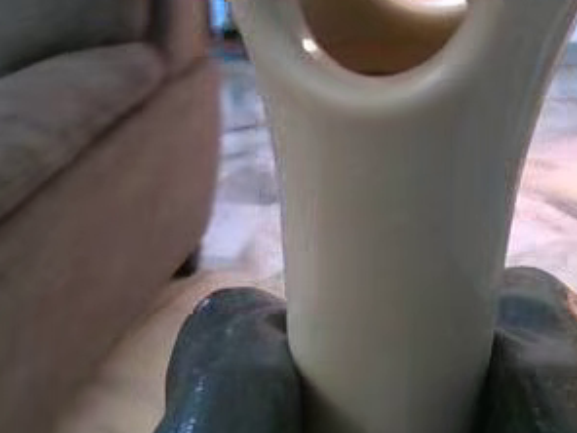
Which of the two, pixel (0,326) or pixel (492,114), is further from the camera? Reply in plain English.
I think pixel (0,326).
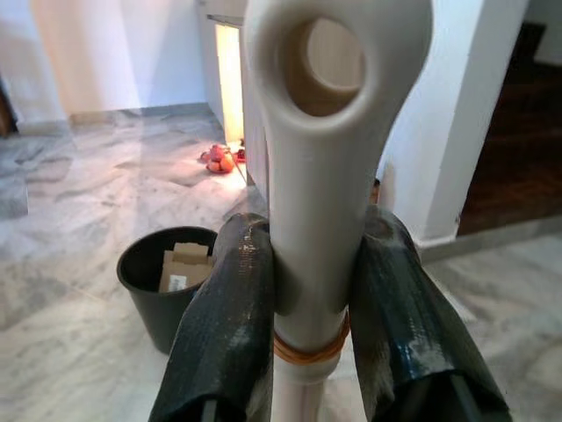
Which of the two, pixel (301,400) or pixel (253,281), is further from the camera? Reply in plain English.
I think pixel (301,400).
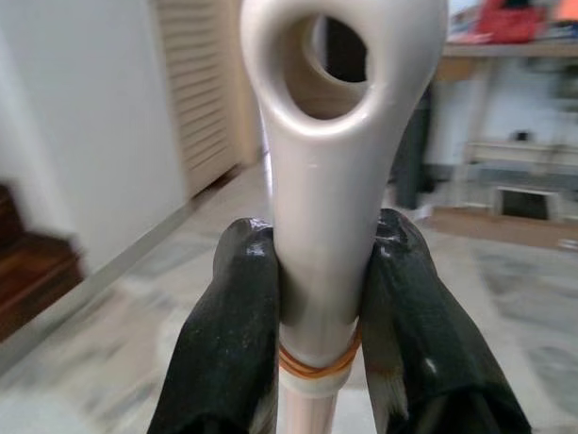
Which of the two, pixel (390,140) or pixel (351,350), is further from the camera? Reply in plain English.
I think pixel (351,350).
